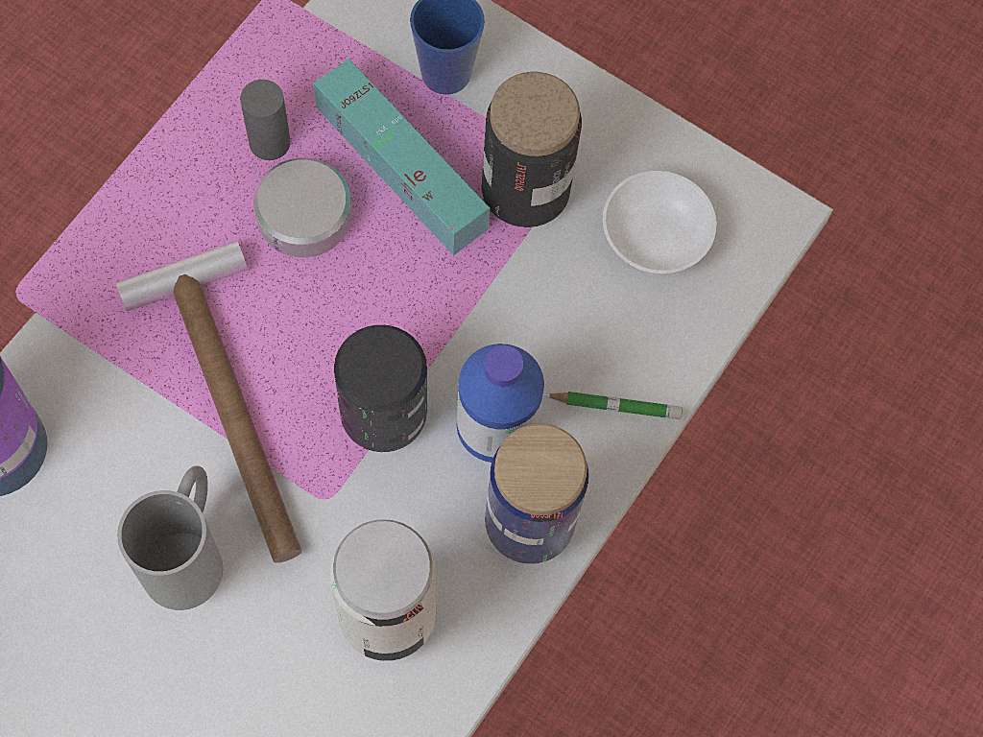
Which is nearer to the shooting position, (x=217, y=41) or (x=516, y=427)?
(x=516, y=427)

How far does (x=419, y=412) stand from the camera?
1.365m

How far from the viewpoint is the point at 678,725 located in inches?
84.76

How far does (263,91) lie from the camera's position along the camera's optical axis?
144.8 centimetres

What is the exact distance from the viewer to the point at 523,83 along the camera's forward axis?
138.4cm

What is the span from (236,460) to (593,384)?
1.024ft

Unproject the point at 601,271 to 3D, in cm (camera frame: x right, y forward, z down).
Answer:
(9.8, 148.4, -8.7)

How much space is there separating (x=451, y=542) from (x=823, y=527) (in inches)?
39.24

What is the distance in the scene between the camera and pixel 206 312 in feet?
4.693

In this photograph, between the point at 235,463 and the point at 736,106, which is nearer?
the point at 235,463

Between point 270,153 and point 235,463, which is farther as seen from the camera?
point 270,153

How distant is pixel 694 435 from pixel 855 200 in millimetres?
447

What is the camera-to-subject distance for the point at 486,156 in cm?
142.8

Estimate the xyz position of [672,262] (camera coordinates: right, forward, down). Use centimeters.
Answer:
(16.1, 148.1, -9.4)

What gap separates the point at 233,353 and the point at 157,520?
179mm

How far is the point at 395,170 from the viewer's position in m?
1.462

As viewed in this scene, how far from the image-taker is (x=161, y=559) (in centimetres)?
136.9
